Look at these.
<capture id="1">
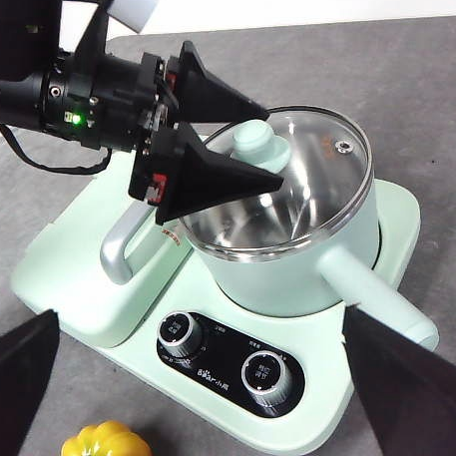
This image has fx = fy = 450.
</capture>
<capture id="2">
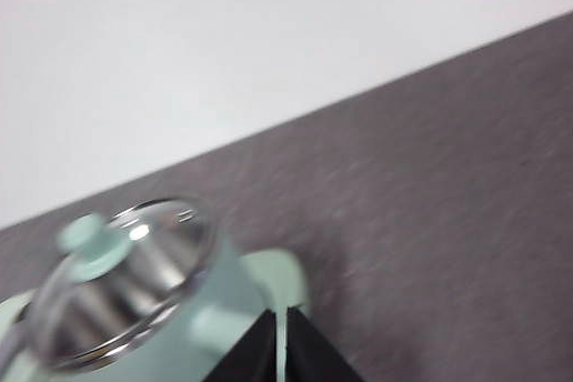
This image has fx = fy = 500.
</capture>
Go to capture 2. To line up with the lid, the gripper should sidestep left.
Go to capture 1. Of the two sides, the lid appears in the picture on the right.
